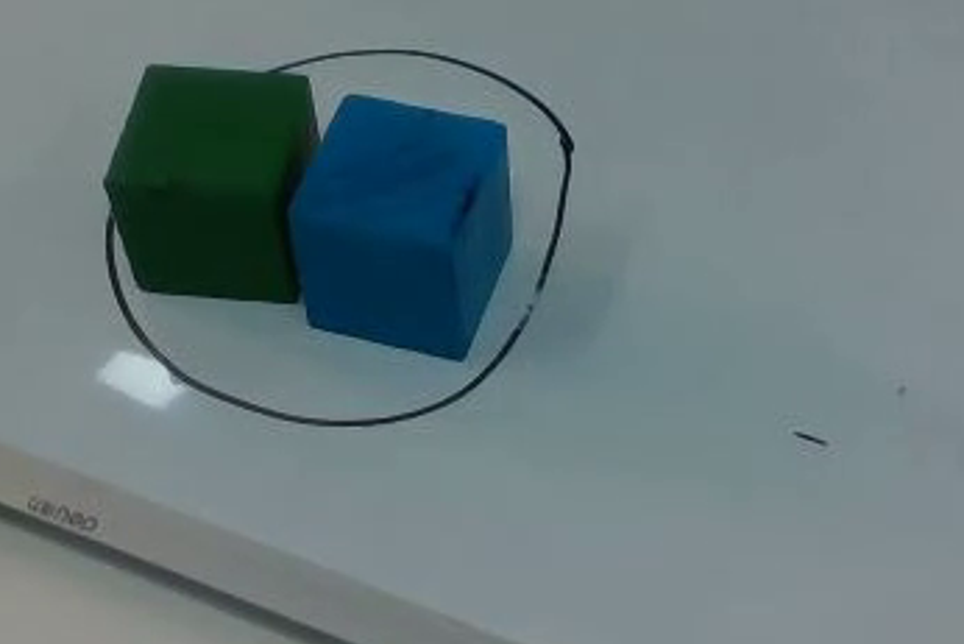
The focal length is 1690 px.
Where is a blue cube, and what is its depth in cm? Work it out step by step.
Location: (405, 202)
Edge pixels: (375, 342), (425, 110)
Span in pixels = √((425 - 375)² + (342 - 110)²) = 237 px
Physical span ≈ 6.8 cm
Distance = focal length × physical span / span in pixels = 1690 × 6.8 / 237 = 48.5 cm
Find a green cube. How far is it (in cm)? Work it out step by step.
Location: (218, 140)
Edge pixels: (200, 293), (219, 71)
Span in pixels = √((219 - 200)² + (293 - 71)²) = 223 px
Physical span ≈ 6.6 cm
Distance = focal length × physical span / span in pixels = 1690 × 6.6 / 223 = 50.0 cm
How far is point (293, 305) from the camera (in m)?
0.51
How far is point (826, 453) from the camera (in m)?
0.46
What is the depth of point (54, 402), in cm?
49.5
